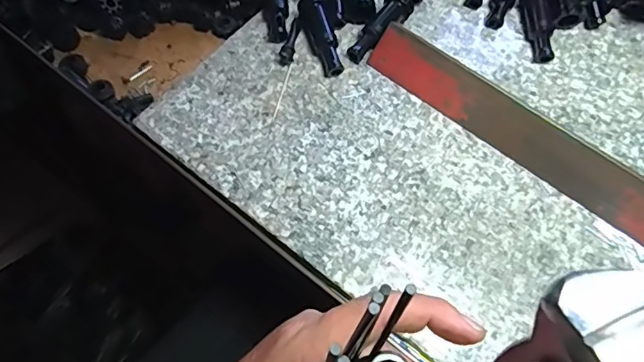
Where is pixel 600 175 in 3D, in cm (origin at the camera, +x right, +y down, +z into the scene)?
(18.8, -0.4, 35.3)

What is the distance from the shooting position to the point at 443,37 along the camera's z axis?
1.366ft

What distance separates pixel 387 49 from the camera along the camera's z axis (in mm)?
390

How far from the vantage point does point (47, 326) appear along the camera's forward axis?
3.273ft

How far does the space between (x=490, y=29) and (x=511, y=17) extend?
2.3 centimetres

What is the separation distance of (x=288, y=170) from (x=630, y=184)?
8.97 inches

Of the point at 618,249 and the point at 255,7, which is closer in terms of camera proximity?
the point at 618,249

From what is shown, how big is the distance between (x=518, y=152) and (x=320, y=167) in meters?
0.143

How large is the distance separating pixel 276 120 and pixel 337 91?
5.3cm

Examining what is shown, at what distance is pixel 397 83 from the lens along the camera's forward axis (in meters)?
0.392

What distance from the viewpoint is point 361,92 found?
1.265ft

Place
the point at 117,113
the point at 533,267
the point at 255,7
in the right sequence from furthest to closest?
the point at 255,7 > the point at 117,113 > the point at 533,267

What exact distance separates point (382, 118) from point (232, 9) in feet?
0.541

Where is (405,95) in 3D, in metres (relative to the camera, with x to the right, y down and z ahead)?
(0.063, -0.065, 0.387)

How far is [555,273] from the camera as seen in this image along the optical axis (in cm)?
33.6

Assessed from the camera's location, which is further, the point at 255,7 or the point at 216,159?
the point at 255,7

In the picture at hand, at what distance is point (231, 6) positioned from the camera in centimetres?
42.8

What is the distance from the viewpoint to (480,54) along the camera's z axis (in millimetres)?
413

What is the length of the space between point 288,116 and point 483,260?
165mm

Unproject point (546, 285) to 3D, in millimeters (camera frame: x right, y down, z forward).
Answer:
(141, 66, 331)

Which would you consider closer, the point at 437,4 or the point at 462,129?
the point at 462,129

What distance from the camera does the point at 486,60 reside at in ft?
1.345

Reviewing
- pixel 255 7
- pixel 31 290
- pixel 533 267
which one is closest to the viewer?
pixel 533 267
